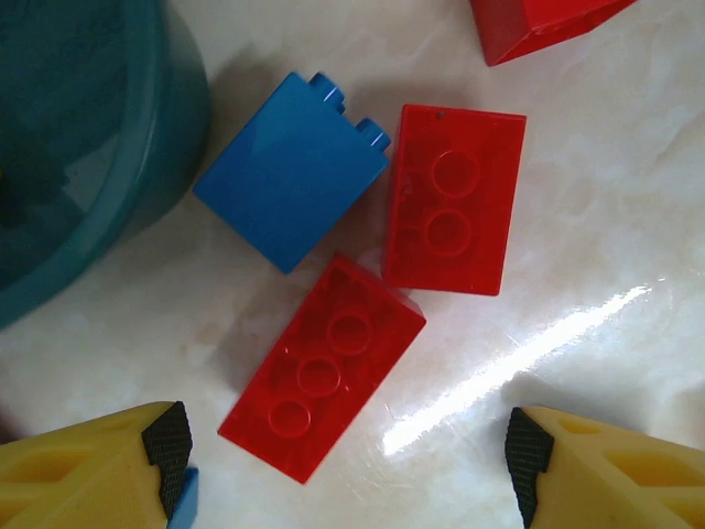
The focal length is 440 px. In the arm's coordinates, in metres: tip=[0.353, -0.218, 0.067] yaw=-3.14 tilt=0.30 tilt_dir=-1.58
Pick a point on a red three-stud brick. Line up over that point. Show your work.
Red three-stud brick: pixel (326, 370)
Going straight down, the gripper lands at: (348, 368)
Offset right in the image ≈ -0.007 m
Offset up in the image ≈ 0.000 m
Image right, in the arm's axes = (cos(yaw), sin(yaw)) = (cos(-3.14), sin(-3.14)) = (-1.000, -0.002)
Image up, in the arm's axes = (-sin(yaw), cos(yaw)) = (0.002, -1.000)
Move = offset right × image right + offset up × image up = -0.007 × (-1.000, -0.002) + 0.000 × (0.002, -1.000) = (0.007, 0.000) m
Goal = tip + move = (0.353, -0.218) + (0.007, 0.000) = (0.360, -0.218) m
Length of the move = √(0.007² + 0.000²) = 0.007 m
Already lined up (within 0.02 m)? 0.007 < 0.02, so yes
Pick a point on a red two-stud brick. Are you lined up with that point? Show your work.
Red two-stud brick: pixel (453, 200)
Going straight down, the gripper lands at: (348, 368)
Offset right in the image ≈ 0.027 m
Offset up in the image ≈ 0.049 m
Image right, in the arm's axes = (cos(yaw), sin(yaw)) = (cos(-3.14), sin(-3.14)) = (-1.000, -0.002)
Image up, in the arm's axes = (-sin(yaw), cos(yaw)) = (0.002, -1.000)
Move = offset right × image right + offset up × image up = 0.027 × (-1.000, -0.002) + 0.049 × (0.002, -1.000) = (-0.027, -0.049) m
Goal = tip + move = (0.353, -0.218) + (-0.027, -0.049) = (0.326, -0.267) m
Length of the move = √((-0.027)² + (-0.049)²) = 0.056 m
Lined up (within 0.02 m)? 0.056 ≥ 0.02, so no
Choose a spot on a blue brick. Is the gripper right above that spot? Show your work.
Blue brick: pixel (291, 171)
Going straight down, the gripper lands at: (348, 368)
Offset right in the image ≈ -0.015 m
Offset up in the image ≈ 0.056 m
Image right, in the arm's axes = (cos(yaw), sin(yaw)) = (cos(-3.14), sin(-3.14)) = (-1.000, -0.002)
Image up, in the arm's axes = (-sin(yaw), cos(yaw)) = (0.002, -1.000)
Move = offset right × image right + offset up × image up = -0.015 × (-1.000, -0.002) + 0.056 × (0.002, -1.000) = (0.015, -0.056) m
Goal = tip + move = (0.353, -0.218) + (0.015, -0.056) = (0.368, -0.274) m
Length of the move = √(0.015² + (-0.056)²) = 0.058 m
Lined up (within 0.02 m)? 0.058 ≥ 0.02, so no
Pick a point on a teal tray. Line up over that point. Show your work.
Teal tray: pixel (142, 164)
Going straight down, the gripper lands at: (348, 368)
Offset right in the image ≈ -0.036 m
Offset up in the image ≈ 0.054 m
Image right, in the arm's axes = (cos(yaw), sin(yaw)) = (cos(-3.14), sin(-3.14)) = (-1.000, -0.002)
Image up, in the arm's axes = (-sin(yaw), cos(yaw)) = (0.002, -1.000)
Move = offset right × image right + offset up × image up = -0.036 × (-1.000, -0.002) + 0.054 × (0.002, -1.000) = (0.036, -0.054) m
Goal = tip + move = (0.353, -0.218) + (0.036, -0.054) = (0.389, -0.272) m
Length of the move = √(0.036² + (-0.054)²) = 0.065 m
Already lined up (within 0.02 m)? 0.065 ≥ 0.02, so no
